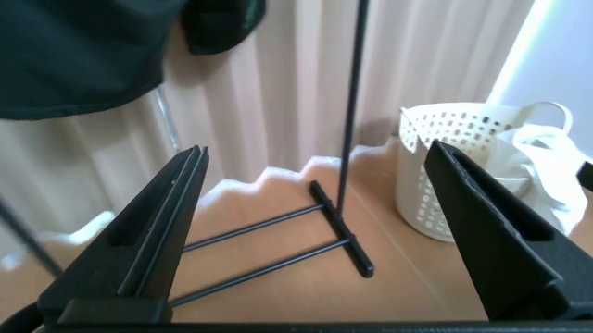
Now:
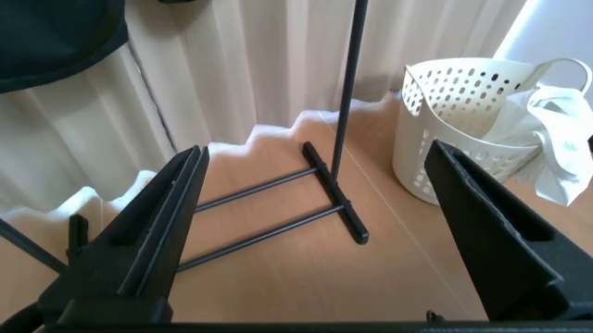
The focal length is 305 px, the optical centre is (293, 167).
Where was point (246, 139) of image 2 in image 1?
[256, 177]
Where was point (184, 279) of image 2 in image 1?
[190, 311]
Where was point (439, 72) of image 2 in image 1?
[434, 116]
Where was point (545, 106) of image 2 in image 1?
[532, 143]
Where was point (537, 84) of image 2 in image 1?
[523, 124]
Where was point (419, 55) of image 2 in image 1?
[416, 102]
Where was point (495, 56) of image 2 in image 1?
[486, 103]
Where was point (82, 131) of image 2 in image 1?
[110, 166]
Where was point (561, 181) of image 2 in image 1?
[553, 211]
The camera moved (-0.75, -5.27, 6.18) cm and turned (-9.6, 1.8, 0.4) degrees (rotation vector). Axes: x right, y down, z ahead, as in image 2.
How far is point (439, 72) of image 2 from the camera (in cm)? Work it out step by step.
Same point in image 1: (434, 116)
Lens distortion: small
With the camera's turn undone = (434, 116) rotated by (9.6, -1.8, -0.4) degrees = (428, 62)
Parallax in x = 428 - 439 = -11 px
Pixels from centre = 428 - 293 = 135 px
Depth = (focal length × move right - pixels from centre × move ahead) / parallax = (305 × (-0.75) - 135 × 6.18) / (-11) = (-228.75 - 834.3) / (-11) = -1063.05 / (-11) = 96.6 cm
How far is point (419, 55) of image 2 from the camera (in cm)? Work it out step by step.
Same point in image 1: (416, 102)
Lens distortion: small
With the camera's turn undone = (416, 102) rotated by (9.6, -1.8, -0.4) degrees = (410, 46)
Parallax in x = 410 - 419 = -9 px, too small to triangulate
Depth ≈ 116.9 cm
